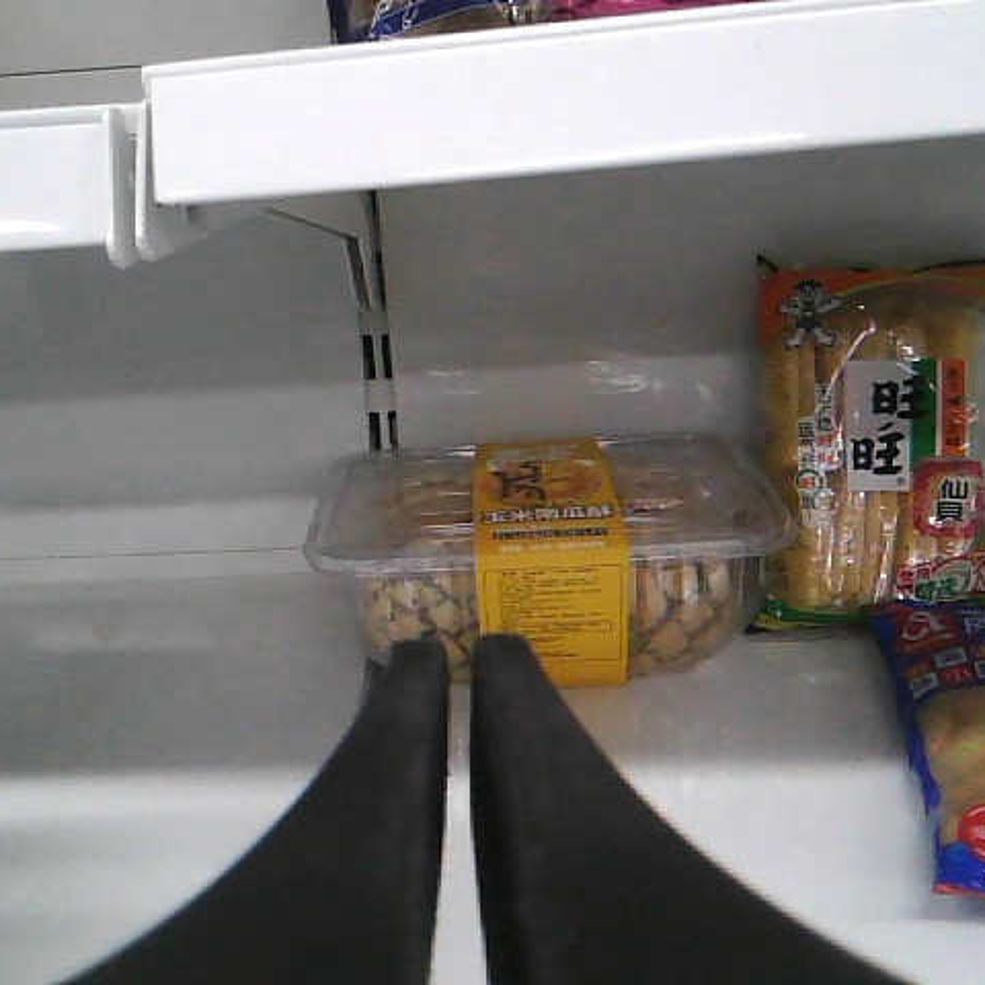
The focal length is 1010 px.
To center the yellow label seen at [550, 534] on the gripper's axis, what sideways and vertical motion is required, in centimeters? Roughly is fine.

right 5 and down 14

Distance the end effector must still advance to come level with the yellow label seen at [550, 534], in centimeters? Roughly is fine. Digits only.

34

